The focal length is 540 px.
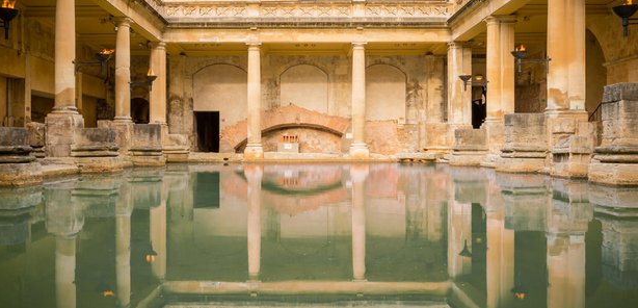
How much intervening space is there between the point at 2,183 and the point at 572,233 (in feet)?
29.3

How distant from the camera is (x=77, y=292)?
115 inches

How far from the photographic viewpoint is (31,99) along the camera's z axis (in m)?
22.0

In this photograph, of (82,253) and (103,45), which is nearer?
(82,253)

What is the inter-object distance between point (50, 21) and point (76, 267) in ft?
68.3

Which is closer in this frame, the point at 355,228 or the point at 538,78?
the point at 355,228

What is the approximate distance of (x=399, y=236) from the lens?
471 centimetres

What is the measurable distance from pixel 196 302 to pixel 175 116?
26.2m

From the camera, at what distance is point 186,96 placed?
28.4 metres

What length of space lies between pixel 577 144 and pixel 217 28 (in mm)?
16598

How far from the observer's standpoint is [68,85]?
14.0 meters

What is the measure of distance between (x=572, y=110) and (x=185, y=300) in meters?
12.3

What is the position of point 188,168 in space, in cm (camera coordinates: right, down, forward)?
(-423, 46, 1767)

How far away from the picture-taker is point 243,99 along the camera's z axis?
28.6 meters

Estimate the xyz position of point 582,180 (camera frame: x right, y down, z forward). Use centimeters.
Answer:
(526, 53, 1086)

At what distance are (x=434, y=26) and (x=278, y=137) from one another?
31.7 ft

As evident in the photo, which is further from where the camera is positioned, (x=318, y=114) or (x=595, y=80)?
(x=318, y=114)

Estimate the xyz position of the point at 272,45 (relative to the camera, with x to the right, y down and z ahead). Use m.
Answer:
(-2.17, -5.09, 25.52)

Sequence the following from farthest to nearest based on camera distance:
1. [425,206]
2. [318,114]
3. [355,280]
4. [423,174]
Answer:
[318,114] → [423,174] → [425,206] → [355,280]

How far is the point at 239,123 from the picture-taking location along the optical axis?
2852cm

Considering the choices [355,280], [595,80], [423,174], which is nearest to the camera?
[355,280]

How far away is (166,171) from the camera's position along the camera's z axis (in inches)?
614

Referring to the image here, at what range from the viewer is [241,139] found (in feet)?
92.1
